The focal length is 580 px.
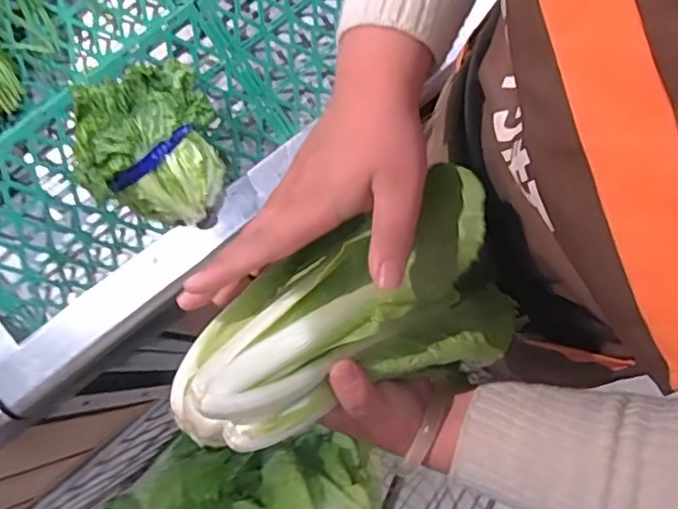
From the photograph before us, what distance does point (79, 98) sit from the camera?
1.795 feet

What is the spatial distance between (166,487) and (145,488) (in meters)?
0.03

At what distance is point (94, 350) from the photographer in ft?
2.15

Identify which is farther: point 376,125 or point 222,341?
point 222,341

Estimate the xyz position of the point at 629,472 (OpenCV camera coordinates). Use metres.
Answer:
(0.184, 0.138, 0.363)

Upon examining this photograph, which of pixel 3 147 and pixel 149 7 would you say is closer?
pixel 3 147

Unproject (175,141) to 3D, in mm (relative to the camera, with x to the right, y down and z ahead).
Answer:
(-166, -115, 594)

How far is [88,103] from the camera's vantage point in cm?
55.2

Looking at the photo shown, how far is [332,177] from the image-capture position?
0.32 m

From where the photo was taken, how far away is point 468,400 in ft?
1.36

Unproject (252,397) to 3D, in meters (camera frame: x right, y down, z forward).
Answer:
(-0.047, 0.078, 0.317)

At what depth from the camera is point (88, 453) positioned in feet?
4.17

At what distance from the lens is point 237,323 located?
0.37 metres

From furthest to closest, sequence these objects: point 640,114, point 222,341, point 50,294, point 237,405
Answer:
point 50,294 > point 222,341 > point 237,405 > point 640,114

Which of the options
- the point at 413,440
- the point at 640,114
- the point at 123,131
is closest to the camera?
the point at 640,114

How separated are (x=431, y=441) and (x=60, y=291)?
1.635ft

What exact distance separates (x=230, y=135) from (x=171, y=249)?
16.0cm

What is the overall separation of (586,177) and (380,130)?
0.373ft

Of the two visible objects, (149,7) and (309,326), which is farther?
(149,7)

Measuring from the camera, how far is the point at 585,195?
0.26 m

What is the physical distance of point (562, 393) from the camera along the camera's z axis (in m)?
0.41

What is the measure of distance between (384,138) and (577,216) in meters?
0.11

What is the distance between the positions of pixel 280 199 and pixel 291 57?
44.5 centimetres
